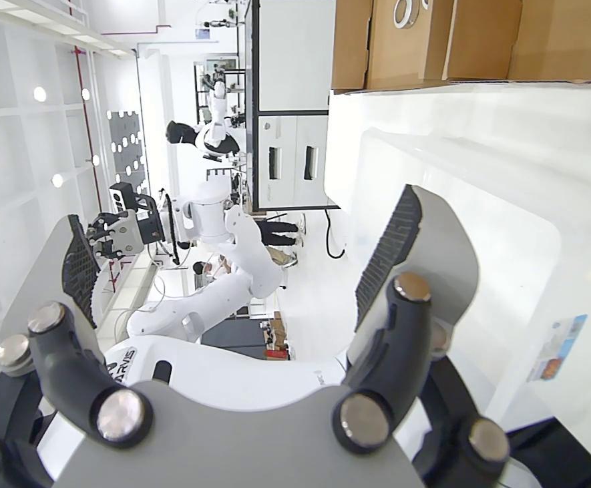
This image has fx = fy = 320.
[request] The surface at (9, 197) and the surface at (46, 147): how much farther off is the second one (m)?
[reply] 0.62
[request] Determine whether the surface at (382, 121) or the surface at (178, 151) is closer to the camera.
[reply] surface at (382, 121)
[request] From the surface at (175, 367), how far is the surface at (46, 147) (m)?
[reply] 5.87
